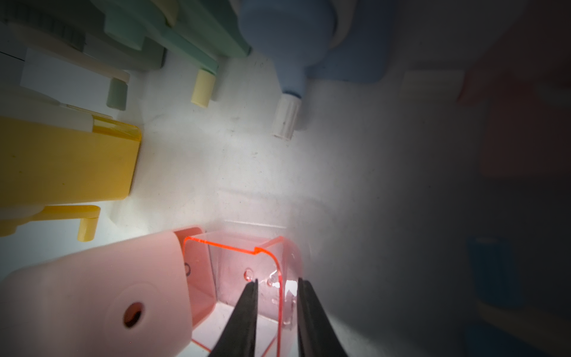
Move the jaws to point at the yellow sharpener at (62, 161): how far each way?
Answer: Slide 13.9 cm left and 4.0 cm up.
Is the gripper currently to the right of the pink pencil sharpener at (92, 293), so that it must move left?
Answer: Yes.
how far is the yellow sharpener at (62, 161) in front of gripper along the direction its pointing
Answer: About 5.6 cm.
